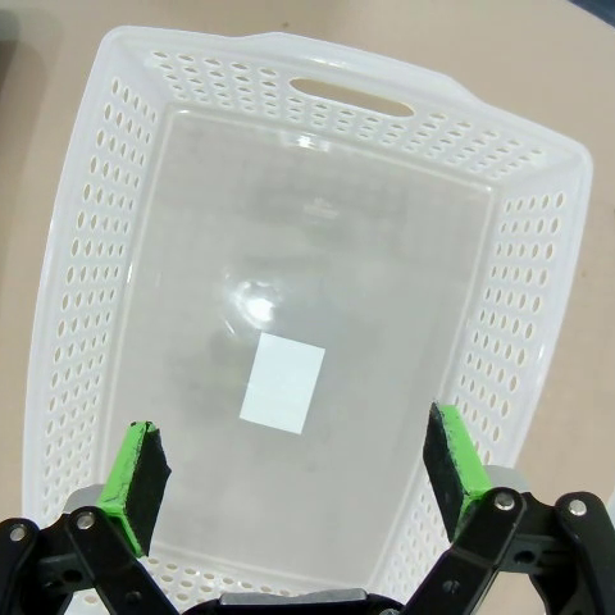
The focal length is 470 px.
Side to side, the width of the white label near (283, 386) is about 36 millimetres.
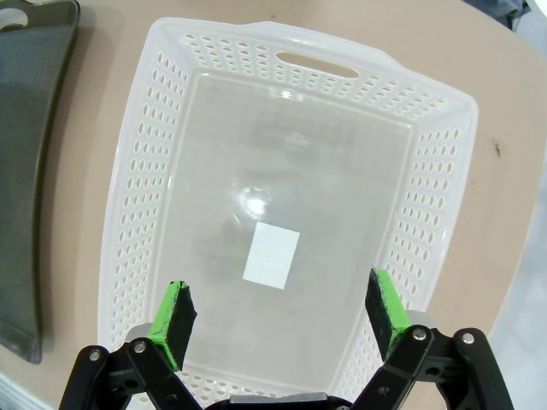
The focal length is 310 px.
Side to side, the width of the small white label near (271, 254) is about 36 millimetres.
